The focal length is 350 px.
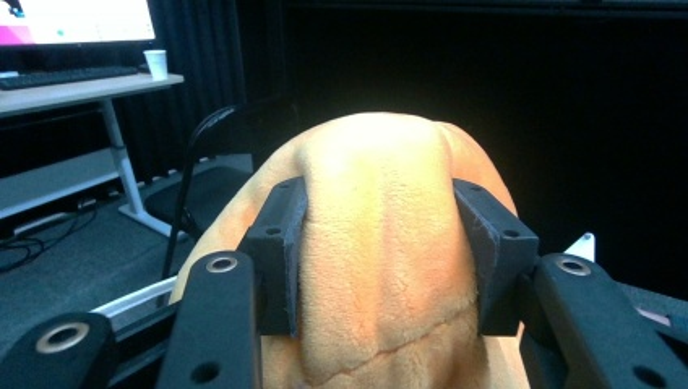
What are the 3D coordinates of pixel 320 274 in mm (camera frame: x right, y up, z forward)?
(-6, -19, 85)

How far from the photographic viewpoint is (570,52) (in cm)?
98.2

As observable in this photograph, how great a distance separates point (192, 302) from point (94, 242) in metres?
2.002

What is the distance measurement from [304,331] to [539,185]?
4.291ft

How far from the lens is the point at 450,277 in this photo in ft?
0.284

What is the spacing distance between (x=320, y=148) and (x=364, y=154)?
14mm

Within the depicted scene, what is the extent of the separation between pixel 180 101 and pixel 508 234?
2.407m

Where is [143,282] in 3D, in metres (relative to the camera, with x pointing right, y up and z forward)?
(-0.825, -0.361, 1.440)

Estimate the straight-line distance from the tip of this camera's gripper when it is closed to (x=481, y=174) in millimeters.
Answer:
43

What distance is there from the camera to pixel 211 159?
2.472m

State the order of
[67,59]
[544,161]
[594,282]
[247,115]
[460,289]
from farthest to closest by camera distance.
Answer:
1. [67,59]
2. [544,161]
3. [247,115]
4. [460,289]
5. [594,282]

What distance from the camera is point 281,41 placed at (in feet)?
4.376

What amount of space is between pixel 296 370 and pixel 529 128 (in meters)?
1.237

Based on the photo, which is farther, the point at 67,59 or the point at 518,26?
the point at 67,59

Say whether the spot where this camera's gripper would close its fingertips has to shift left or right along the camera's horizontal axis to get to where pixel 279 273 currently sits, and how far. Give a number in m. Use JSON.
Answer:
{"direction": "left", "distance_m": 0.024}

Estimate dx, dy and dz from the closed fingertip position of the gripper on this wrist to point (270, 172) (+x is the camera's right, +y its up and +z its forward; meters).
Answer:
(-0.035, 0.015, 0.010)

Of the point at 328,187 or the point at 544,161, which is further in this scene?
the point at 544,161

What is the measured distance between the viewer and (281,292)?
0.078m

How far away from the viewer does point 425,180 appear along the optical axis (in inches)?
3.72

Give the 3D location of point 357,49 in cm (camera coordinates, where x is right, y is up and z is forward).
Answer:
(4.9, 52.8, 127.2)

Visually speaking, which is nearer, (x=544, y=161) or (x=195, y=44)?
(x=544, y=161)

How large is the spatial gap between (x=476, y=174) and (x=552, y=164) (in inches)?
47.71

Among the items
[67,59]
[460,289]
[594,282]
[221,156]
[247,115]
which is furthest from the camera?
[221,156]

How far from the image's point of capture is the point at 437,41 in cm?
113.3

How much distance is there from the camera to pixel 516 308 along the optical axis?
7.9 centimetres

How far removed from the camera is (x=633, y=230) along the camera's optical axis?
1.125m

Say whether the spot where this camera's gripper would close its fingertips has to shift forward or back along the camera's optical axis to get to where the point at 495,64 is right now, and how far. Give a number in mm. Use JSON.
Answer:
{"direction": "forward", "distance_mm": 974}
